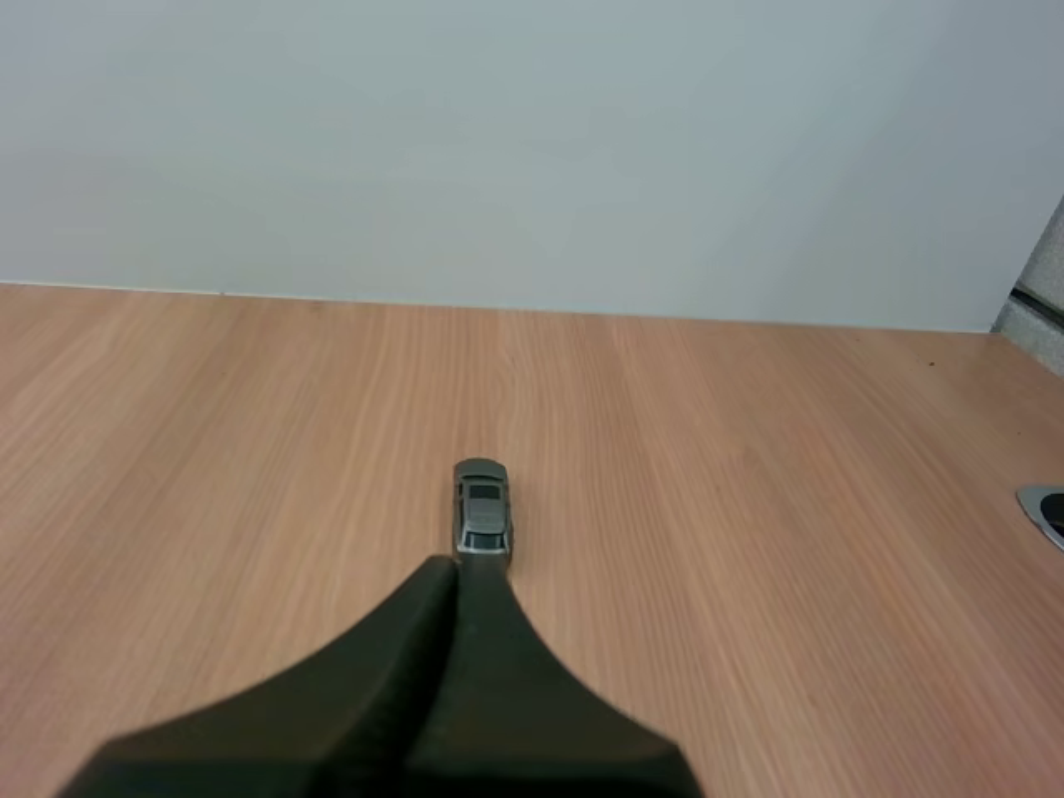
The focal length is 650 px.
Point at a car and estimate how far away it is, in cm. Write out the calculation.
Position in the image: (482, 482)
Endpoints: (454, 509), (509, 509)
Apparent span = 509 − 454 = 55 px
Physical span ≈ 2.4 cm
Depth = focal length × physical span / apparent span = 650 × 2.4 / 55 = 28.4 cm
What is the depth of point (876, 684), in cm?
25.4
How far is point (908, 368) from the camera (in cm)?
47.1
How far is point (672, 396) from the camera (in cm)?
41.1
